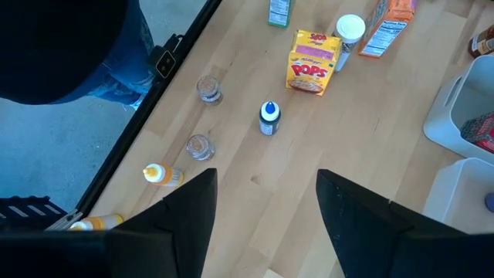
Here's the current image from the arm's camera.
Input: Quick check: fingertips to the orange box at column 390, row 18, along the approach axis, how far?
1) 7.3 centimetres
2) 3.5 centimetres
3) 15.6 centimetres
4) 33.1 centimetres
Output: 4
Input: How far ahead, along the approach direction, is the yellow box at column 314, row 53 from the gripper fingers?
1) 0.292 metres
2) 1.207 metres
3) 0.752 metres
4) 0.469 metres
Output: 1
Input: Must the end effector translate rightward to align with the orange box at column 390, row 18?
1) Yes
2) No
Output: 1
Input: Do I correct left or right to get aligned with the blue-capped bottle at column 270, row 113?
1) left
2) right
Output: 2
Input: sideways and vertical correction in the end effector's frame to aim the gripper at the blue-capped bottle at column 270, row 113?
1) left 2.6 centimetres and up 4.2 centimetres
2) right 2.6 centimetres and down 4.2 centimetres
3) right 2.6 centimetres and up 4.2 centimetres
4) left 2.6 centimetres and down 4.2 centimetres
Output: 2
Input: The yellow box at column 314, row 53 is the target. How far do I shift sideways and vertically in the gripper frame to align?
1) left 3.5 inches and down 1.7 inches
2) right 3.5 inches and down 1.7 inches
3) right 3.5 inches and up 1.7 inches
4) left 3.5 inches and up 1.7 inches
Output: 3
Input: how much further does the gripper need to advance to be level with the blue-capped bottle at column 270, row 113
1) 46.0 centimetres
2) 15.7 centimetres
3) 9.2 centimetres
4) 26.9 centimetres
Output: 4
